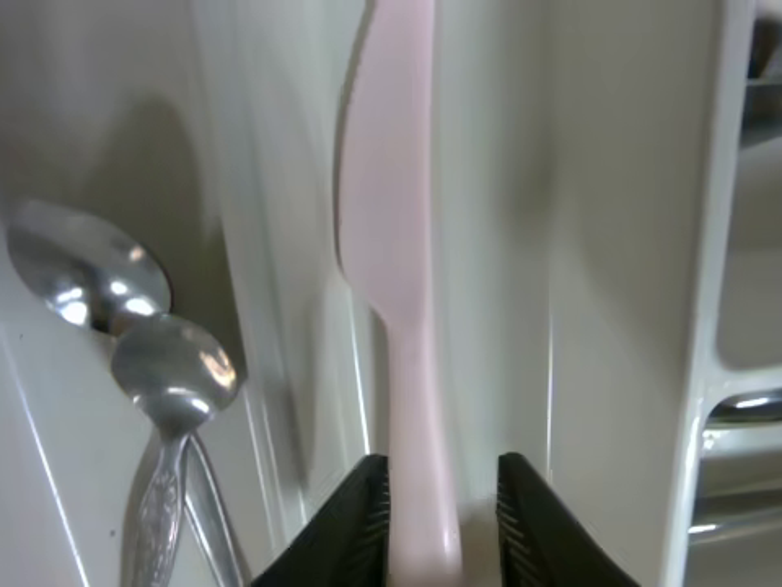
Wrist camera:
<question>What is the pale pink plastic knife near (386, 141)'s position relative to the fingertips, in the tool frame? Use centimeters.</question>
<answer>Left: 1.3 centimeters; up: 5.0 centimeters; forward: 5.5 centimeters</answer>
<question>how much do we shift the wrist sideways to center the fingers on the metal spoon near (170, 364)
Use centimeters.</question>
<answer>Left: 6.3 centimeters</answer>
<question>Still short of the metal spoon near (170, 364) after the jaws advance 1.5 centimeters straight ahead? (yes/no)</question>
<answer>Yes</answer>
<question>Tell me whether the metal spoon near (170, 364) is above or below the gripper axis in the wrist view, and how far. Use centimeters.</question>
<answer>Up: 0.4 centimeters</answer>
